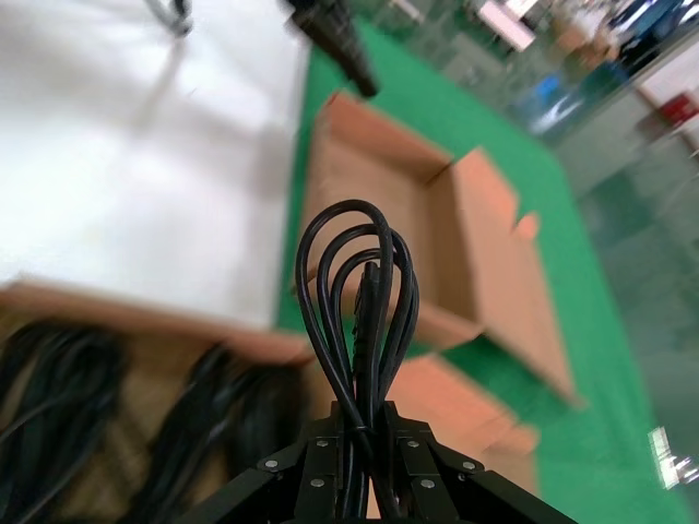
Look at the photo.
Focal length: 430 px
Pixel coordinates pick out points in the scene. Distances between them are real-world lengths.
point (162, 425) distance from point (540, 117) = 4156mm
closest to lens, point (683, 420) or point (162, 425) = point (162, 425)
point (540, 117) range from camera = 3753mm
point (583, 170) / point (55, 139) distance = 3789mm
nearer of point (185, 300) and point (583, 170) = point (185, 300)
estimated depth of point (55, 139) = 335mm
